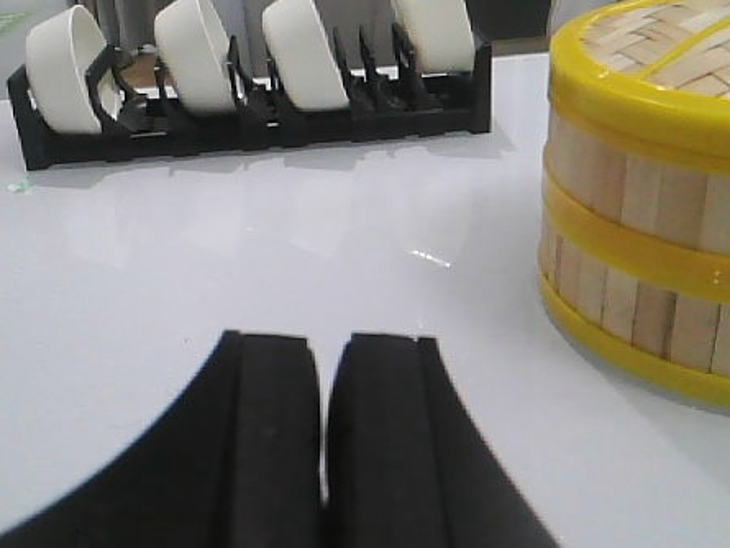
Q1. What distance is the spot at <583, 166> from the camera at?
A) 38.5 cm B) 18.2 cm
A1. A)

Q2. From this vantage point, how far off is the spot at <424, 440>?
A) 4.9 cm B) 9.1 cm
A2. B)

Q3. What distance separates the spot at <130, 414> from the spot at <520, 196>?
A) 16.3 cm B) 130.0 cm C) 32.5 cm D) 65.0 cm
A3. C)

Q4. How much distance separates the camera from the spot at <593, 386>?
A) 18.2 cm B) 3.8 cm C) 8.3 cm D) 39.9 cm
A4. D)

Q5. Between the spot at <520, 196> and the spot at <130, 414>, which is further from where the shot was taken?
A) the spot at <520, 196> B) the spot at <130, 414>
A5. A)

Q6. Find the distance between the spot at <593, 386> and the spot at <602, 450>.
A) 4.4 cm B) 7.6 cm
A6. A)

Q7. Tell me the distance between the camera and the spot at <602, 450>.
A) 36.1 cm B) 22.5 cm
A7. A)

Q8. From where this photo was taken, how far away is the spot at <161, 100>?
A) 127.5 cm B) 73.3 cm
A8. B)

